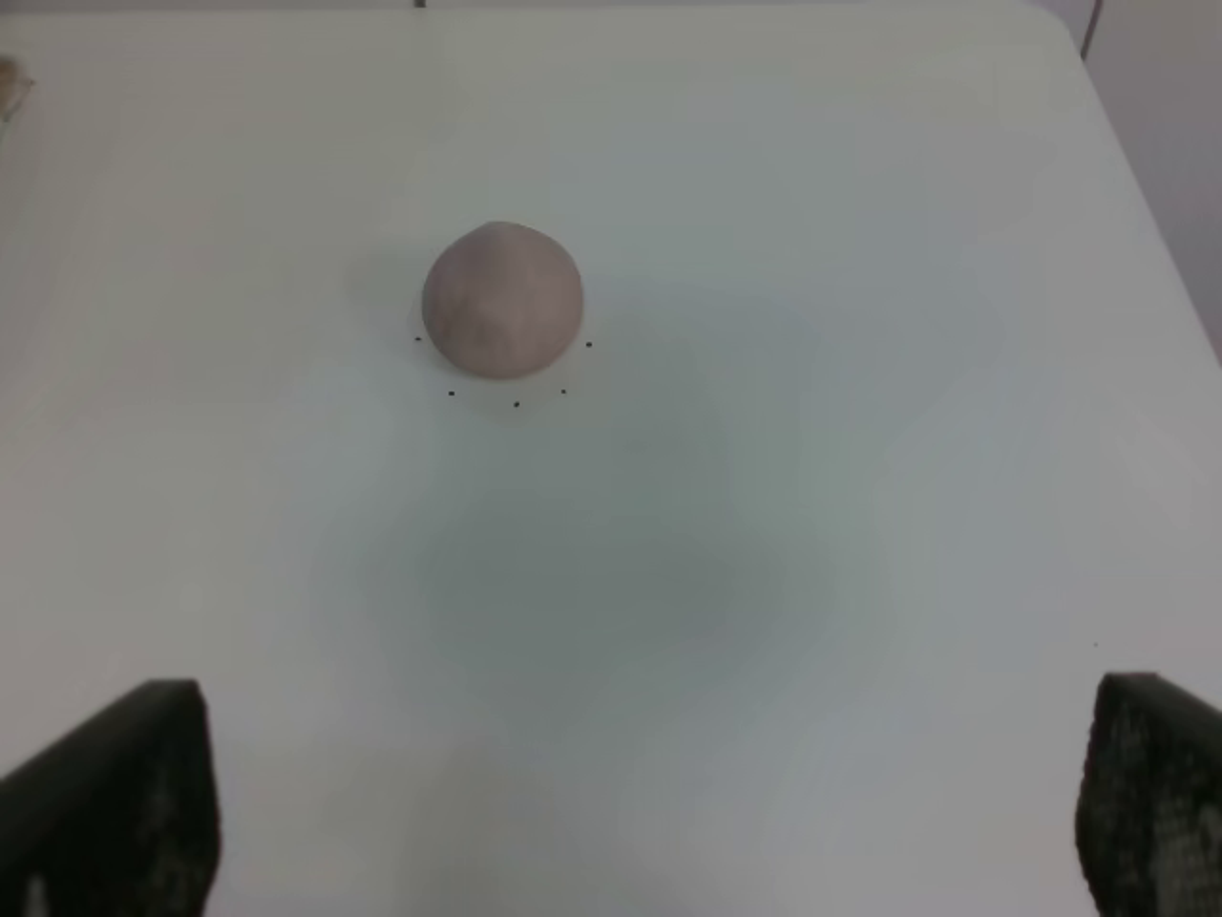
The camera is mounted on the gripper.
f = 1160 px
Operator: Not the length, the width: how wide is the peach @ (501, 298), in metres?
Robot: about 0.068 metres
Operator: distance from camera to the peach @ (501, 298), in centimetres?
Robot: about 47.2 centimetres
